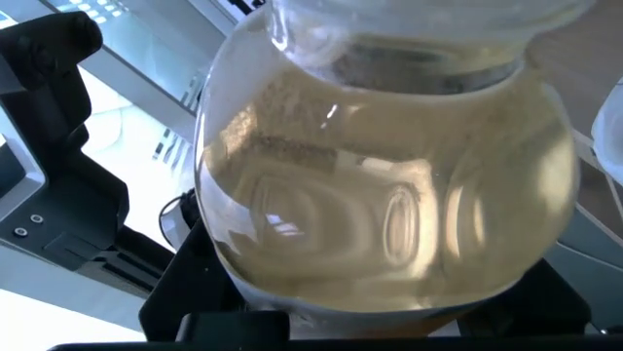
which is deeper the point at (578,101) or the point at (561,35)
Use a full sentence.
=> When the point at (578,101) and the point at (561,35) are compared by camera distance, the farther is the point at (561,35).
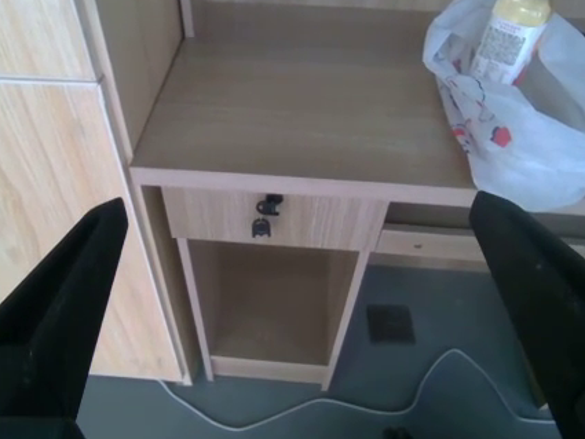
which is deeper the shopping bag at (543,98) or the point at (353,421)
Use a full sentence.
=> When the shopping bag at (543,98) and the point at (353,421) are compared by camera distance, the farther is the point at (353,421).
